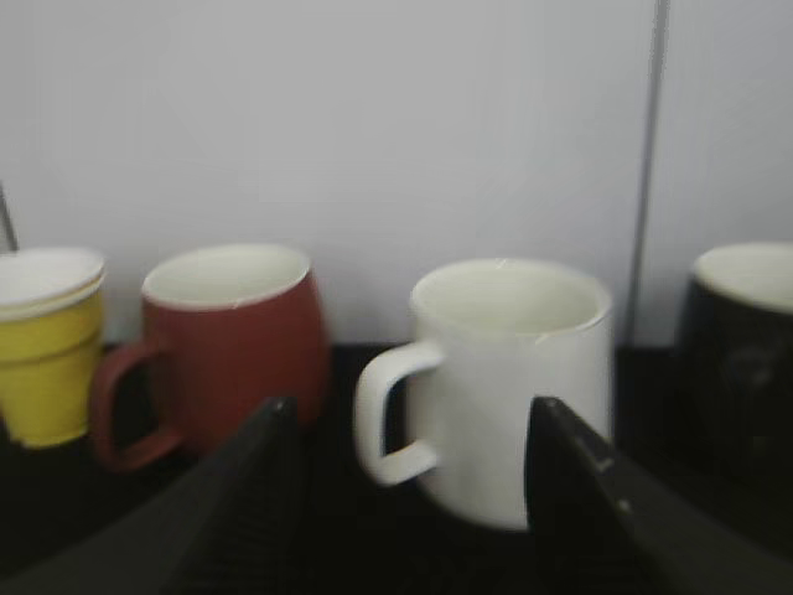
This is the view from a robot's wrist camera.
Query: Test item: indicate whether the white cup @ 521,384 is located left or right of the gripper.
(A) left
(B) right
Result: (B) right
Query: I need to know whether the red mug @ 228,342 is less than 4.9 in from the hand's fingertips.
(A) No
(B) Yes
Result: (A) No
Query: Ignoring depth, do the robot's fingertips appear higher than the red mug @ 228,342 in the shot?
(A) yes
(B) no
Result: (B) no
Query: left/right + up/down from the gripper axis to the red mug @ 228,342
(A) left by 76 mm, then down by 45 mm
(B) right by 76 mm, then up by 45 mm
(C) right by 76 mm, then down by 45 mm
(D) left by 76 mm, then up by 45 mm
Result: (A) left by 76 mm, then down by 45 mm
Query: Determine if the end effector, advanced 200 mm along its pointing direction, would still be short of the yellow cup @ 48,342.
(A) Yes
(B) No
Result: (B) No
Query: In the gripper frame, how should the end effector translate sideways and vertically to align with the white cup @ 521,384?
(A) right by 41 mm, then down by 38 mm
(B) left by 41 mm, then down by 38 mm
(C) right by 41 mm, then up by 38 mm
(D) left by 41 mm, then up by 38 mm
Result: (A) right by 41 mm, then down by 38 mm
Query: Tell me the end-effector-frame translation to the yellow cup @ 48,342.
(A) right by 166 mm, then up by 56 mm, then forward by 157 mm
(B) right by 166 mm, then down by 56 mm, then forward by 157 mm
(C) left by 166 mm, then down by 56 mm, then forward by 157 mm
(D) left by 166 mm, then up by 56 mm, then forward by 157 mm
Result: (C) left by 166 mm, then down by 56 mm, then forward by 157 mm
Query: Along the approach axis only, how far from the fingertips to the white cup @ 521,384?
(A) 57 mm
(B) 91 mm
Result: (B) 91 mm
